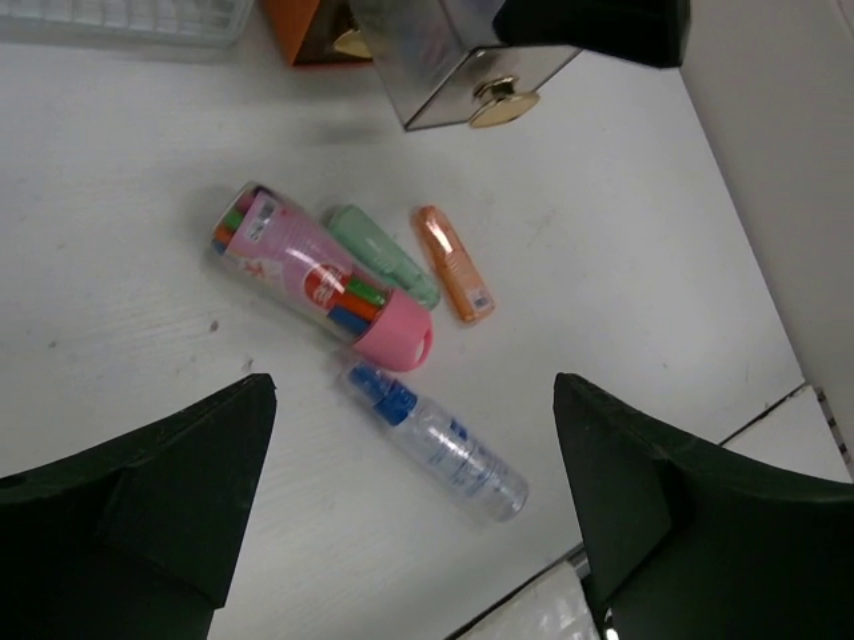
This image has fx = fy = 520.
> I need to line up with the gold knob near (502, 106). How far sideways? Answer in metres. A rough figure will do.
right: 0.04
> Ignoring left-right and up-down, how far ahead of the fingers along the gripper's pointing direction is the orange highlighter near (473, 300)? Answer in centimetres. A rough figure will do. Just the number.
15
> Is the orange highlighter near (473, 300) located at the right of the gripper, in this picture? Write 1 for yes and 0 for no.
1
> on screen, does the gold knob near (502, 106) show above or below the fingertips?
above
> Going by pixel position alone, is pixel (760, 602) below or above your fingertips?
below
